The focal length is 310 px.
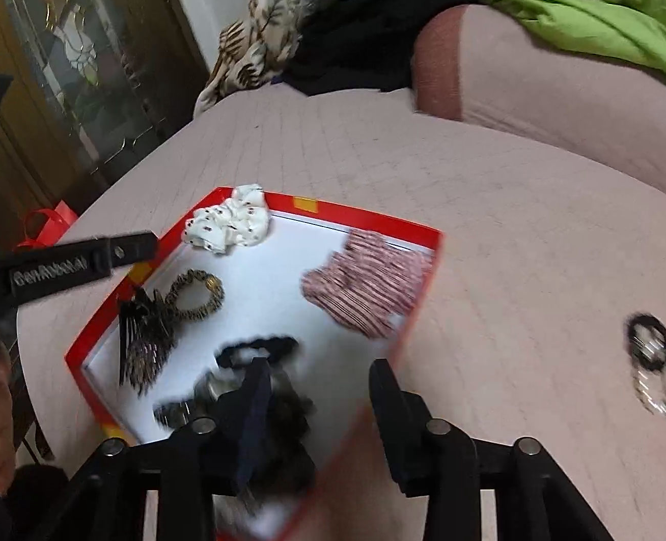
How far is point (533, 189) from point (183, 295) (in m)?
0.389

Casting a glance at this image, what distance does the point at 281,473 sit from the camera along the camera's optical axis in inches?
5.12

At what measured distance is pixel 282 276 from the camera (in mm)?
264

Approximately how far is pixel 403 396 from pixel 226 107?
766 mm

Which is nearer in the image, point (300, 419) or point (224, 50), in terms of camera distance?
point (300, 419)

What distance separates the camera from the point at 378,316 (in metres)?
0.204

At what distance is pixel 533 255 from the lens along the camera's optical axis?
240mm

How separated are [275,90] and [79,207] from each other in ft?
2.368

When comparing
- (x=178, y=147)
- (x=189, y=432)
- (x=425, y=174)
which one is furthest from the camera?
(x=178, y=147)

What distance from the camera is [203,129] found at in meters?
0.609

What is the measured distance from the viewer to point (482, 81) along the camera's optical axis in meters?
0.394

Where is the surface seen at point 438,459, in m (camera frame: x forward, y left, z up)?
(0.065, -0.027, -0.047)

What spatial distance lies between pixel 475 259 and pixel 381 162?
0.614ft

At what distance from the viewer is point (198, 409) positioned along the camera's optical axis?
0.148m

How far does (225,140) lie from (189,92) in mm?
684

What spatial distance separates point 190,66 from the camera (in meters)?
0.894

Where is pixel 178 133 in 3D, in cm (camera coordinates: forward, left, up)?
(66.0, 38.0, 35.0)

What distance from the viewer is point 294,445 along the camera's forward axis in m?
0.142

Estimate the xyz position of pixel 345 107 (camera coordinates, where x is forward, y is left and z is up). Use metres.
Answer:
(0.504, -0.026, 0.292)

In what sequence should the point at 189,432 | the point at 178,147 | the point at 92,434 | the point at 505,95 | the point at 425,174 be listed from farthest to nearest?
the point at 178,147, the point at 505,95, the point at 425,174, the point at 92,434, the point at 189,432

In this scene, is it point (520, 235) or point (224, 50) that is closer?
point (520, 235)

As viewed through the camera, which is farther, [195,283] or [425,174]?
[425,174]

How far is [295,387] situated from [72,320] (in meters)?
0.318
